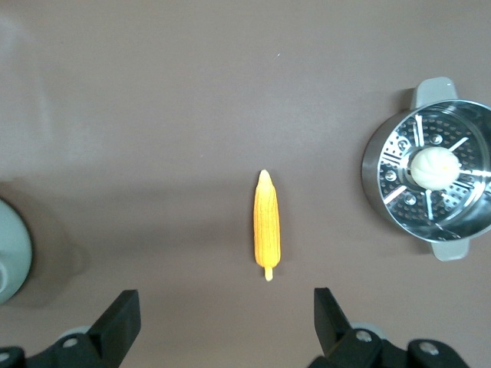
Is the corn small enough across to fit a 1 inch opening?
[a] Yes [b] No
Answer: b
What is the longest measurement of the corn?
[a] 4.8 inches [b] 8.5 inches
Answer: b
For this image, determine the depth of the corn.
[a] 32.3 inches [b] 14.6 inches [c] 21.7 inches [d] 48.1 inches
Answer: c
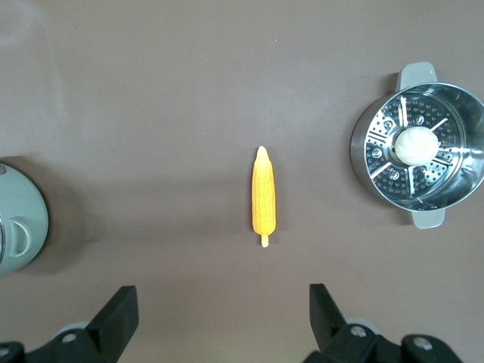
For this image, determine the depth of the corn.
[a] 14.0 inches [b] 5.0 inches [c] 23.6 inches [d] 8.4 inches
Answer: c
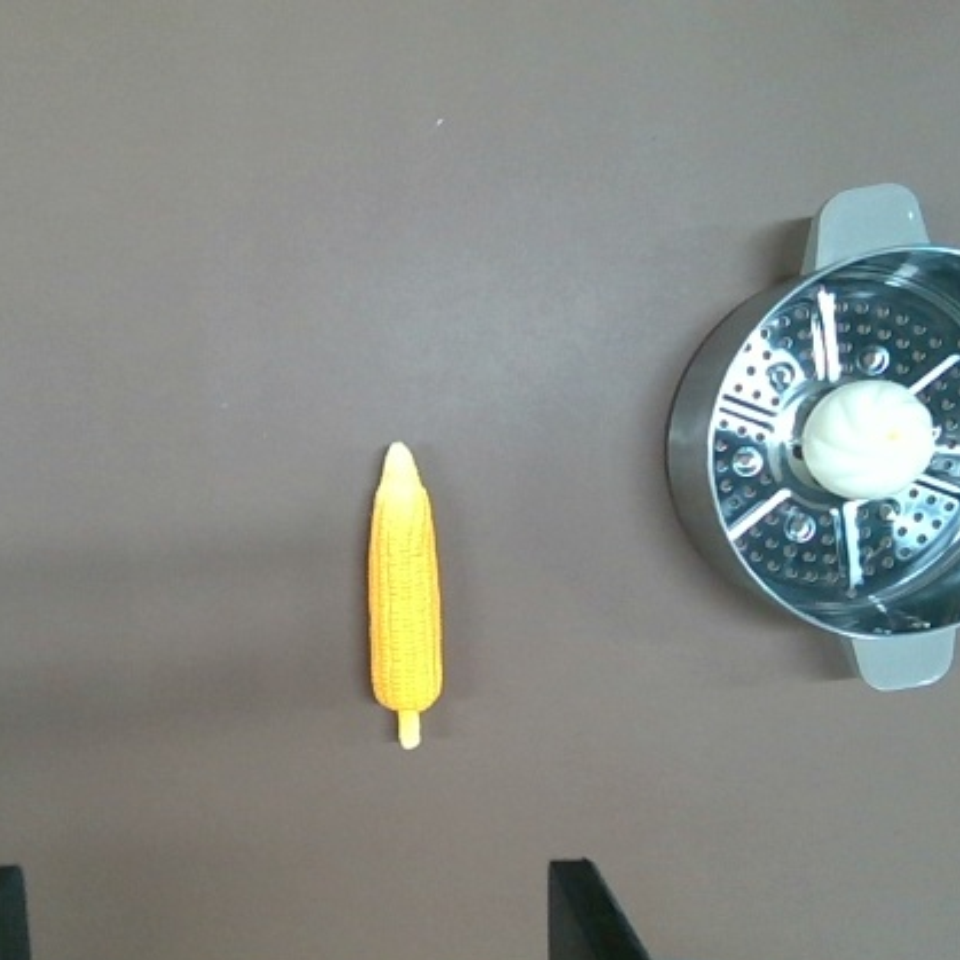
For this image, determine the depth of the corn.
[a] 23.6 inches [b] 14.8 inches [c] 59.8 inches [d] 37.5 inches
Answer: a
